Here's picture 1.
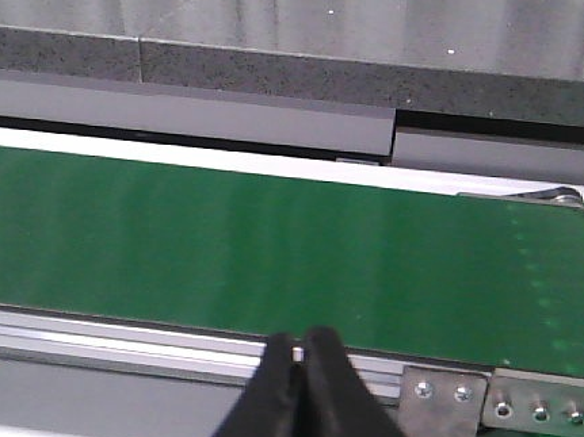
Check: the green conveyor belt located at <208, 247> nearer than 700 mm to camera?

yes

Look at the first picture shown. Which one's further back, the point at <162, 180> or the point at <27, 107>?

the point at <27, 107>

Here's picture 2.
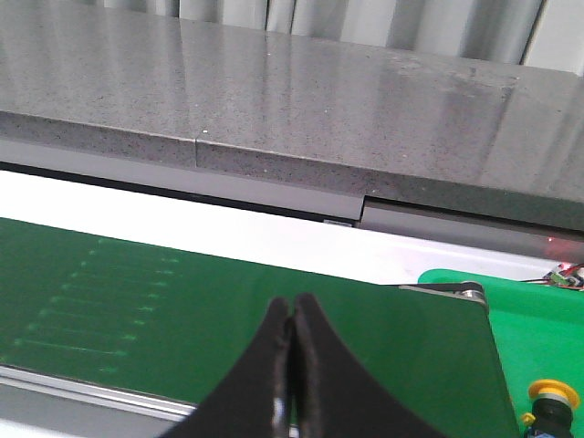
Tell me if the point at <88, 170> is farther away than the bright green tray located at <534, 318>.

yes

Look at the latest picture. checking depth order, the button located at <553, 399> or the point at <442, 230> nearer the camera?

the button located at <553, 399>

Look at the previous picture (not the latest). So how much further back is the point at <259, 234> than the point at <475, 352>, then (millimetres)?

72 mm

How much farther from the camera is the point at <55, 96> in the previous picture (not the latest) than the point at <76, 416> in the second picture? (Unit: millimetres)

236 mm

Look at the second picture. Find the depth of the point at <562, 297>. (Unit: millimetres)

479 mm

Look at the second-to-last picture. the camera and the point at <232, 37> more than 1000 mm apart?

no

